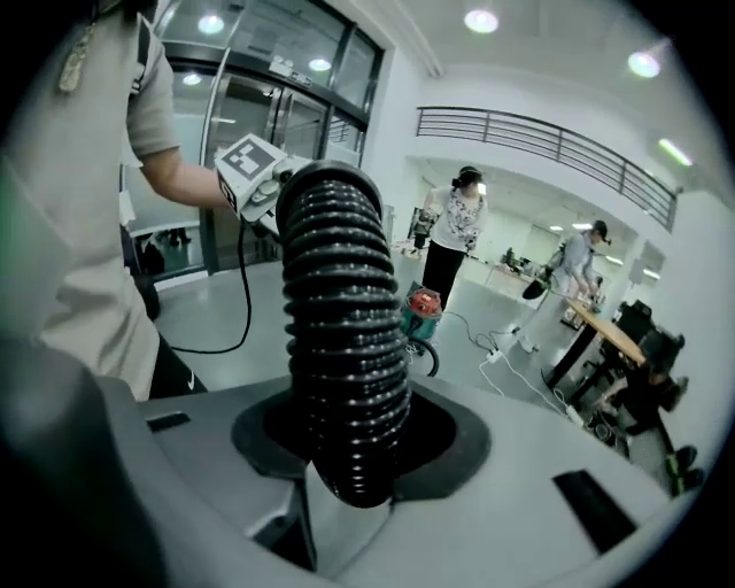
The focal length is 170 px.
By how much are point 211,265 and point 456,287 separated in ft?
12.633

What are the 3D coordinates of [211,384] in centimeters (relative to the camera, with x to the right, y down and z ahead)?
(-92.4, 59.8, 77.9)

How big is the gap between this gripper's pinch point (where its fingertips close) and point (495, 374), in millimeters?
1761

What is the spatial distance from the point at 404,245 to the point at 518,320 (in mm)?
3523

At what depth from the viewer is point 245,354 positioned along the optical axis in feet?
3.447

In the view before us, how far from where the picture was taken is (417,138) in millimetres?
3250

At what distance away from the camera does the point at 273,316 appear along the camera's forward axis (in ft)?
4.855

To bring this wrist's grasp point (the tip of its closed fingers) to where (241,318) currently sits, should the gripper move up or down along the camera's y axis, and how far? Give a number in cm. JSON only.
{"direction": "down", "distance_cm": 23.3}

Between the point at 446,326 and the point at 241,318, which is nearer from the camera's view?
the point at 241,318

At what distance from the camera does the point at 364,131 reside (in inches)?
107.86

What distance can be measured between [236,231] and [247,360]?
5.899 feet

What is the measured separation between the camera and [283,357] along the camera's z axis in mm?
1115

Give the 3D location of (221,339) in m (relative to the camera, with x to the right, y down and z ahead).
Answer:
(-1.099, 0.409, 1.097)

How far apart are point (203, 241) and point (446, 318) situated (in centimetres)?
307.8

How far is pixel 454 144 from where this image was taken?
2.837 m

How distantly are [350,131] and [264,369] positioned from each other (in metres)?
3.917

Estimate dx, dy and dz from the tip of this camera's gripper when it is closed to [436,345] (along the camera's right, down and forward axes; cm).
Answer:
(69.4, 48.9, 138.7)

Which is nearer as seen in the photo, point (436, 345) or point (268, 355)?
point (268, 355)

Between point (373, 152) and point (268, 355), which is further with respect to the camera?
point (373, 152)

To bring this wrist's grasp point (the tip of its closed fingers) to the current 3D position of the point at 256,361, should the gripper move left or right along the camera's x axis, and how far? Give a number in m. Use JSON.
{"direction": "left", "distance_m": 0.721}

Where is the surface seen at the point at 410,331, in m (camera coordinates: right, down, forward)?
(0.373, 0.349, 1.307)

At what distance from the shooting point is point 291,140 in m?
1.908

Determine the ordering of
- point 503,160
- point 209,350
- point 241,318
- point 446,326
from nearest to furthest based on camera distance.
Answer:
point 209,350 → point 241,318 → point 446,326 → point 503,160

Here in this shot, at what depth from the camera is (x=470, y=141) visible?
2.625 m

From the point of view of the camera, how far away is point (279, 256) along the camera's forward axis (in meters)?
2.605

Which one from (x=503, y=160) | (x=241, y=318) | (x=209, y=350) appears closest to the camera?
(x=209, y=350)

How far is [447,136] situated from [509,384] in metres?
4.528
